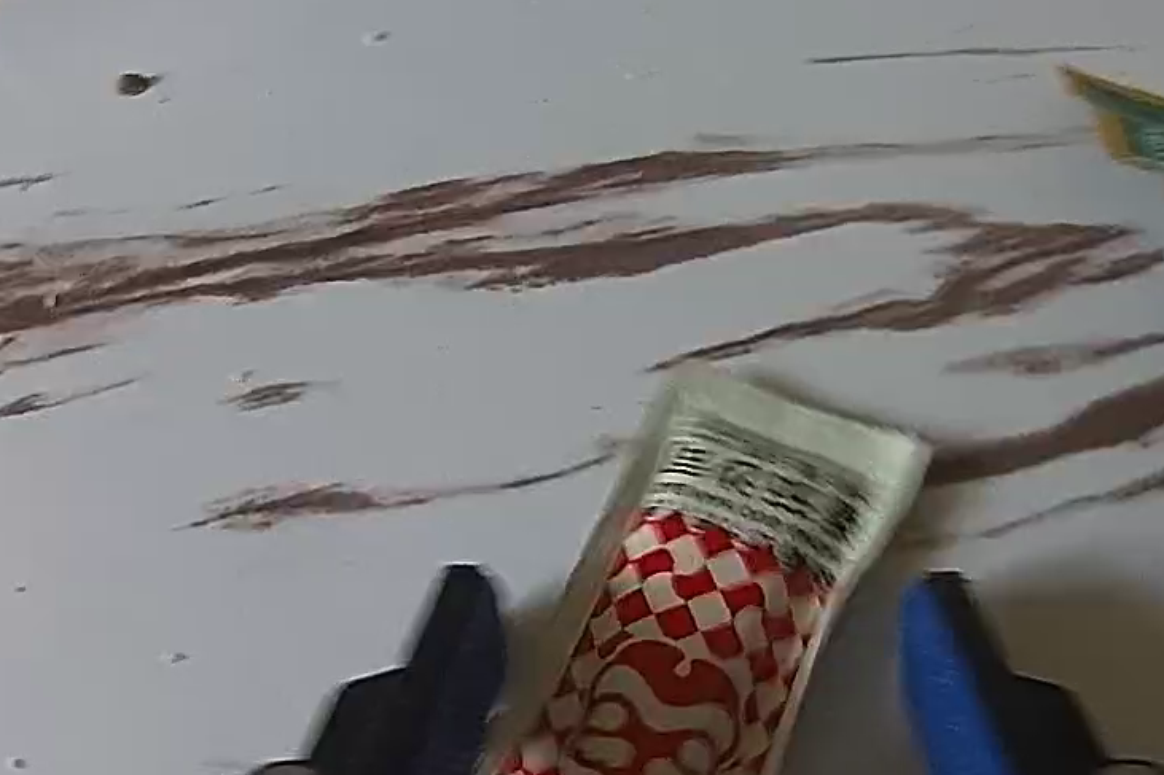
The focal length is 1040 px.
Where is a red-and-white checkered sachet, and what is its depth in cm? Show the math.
Pixel: (693, 673)
Edges: (551, 624), (795, 724)
Apparent size = √((795 - 551)² + (724 - 624)²) = 264 px
Real size ≈ 3.4 cm
Depth = focal length · real size / apparent size = 1040 · 3.4 / 264 = 13.4 cm
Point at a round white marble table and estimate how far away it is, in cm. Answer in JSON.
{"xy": [373, 123], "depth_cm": 20.7}
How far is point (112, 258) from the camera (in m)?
0.183
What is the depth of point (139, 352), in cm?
16.8
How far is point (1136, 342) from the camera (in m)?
0.169
